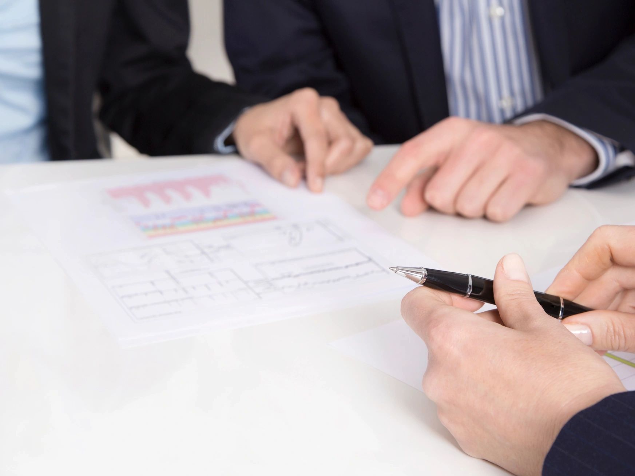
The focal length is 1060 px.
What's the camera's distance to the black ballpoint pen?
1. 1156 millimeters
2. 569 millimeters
2
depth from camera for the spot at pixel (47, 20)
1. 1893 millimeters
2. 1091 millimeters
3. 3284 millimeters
2
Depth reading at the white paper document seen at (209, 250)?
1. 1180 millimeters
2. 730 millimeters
2
